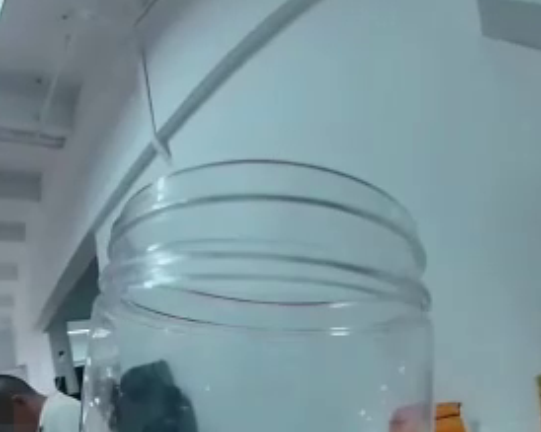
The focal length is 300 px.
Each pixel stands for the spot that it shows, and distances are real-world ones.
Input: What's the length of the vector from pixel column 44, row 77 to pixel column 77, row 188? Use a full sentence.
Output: Pixel column 77, row 188 lies at a distance from pixel column 44, row 77 of about 1.00 m.
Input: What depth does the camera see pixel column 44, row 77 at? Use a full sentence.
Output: The distance from the camera to pixel column 44, row 77 is 2.12 m.
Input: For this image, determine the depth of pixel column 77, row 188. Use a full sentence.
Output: From where the picture was taken, pixel column 77, row 188 is about 2.20 m away.
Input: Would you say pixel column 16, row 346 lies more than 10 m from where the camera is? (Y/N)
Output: N
